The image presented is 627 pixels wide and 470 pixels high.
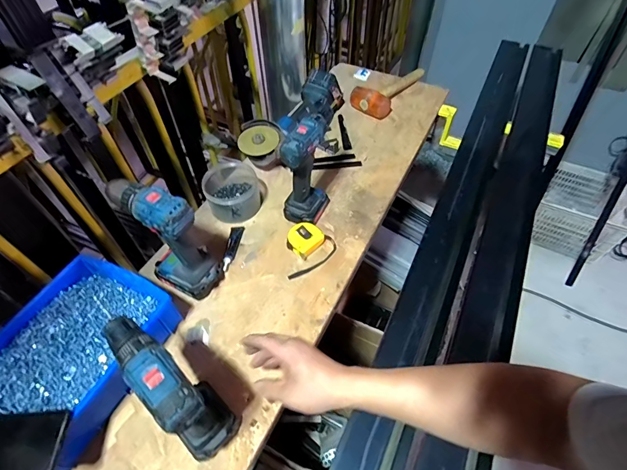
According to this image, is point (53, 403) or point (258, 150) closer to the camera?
point (53, 403)

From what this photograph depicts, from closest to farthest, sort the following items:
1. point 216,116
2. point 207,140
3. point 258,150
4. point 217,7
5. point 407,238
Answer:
point 258,150 → point 217,7 → point 207,140 → point 407,238 → point 216,116

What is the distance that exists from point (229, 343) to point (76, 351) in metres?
0.23

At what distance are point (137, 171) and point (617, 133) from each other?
2.32 m

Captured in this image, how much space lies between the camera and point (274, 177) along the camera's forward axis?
868mm

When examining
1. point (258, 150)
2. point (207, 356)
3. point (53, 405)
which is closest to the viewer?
point (53, 405)

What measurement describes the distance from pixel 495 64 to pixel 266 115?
803 millimetres

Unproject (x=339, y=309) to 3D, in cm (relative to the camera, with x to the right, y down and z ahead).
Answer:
(8.6, 24.5, 118.7)

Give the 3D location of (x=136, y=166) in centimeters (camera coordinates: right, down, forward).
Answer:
(-91.6, -35.4, 186.8)

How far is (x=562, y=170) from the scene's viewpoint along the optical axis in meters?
1.83

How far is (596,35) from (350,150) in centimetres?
122.2

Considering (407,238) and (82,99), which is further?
(407,238)

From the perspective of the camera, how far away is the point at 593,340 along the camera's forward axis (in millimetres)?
1532

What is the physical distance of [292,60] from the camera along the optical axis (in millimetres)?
1014

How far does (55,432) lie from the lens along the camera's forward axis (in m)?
0.45

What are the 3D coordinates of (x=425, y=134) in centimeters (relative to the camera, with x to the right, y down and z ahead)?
(29.8, -26.7, 95.9)

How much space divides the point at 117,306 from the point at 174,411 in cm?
31.8

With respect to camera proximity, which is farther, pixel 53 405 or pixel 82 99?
pixel 82 99

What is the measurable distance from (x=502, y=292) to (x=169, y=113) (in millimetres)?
1073

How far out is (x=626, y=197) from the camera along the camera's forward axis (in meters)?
1.74

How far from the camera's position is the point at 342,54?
6.975 feet

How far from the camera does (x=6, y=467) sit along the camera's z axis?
42.3 cm

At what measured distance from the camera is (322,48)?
4.680 feet
